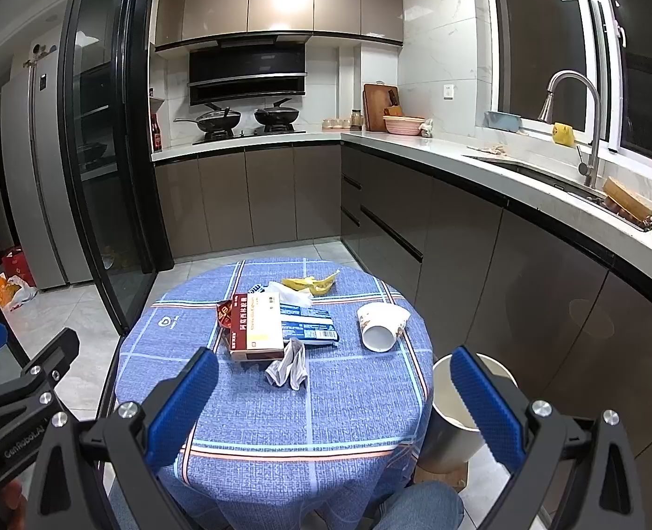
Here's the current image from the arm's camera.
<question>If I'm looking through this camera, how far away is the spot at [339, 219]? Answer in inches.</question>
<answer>80.0in</answer>
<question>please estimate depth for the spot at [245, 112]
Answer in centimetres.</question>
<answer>193.1cm</answer>
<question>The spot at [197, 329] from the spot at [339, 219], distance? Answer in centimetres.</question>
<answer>164.0cm</answer>
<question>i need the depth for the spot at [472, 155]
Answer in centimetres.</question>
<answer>94.2cm</answer>
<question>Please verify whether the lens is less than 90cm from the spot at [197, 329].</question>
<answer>Yes</answer>
